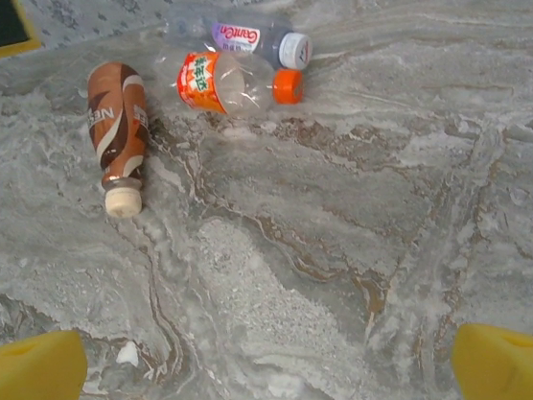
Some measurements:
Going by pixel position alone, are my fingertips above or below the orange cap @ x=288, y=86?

The fingertips appear below the orange cap @ x=288, y=86 in the photo.

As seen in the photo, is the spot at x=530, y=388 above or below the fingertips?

In the photo, the spot at x=530, y=388 is below the fingertips.

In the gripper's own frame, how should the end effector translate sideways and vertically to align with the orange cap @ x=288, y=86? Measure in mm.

Move the gripper 20 millimeters right and 26 millimeters up.

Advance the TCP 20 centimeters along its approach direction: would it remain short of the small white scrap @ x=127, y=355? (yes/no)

No

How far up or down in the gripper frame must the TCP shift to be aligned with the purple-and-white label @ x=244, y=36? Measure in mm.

Go 64 millimeters up.

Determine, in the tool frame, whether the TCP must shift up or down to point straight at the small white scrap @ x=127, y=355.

Shift down.

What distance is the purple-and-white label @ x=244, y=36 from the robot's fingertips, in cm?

About 32.5 centimeters.

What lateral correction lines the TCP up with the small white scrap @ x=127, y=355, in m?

Probably 0.112 meters left.

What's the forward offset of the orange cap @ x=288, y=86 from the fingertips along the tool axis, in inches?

Around 10.4 inches forward.

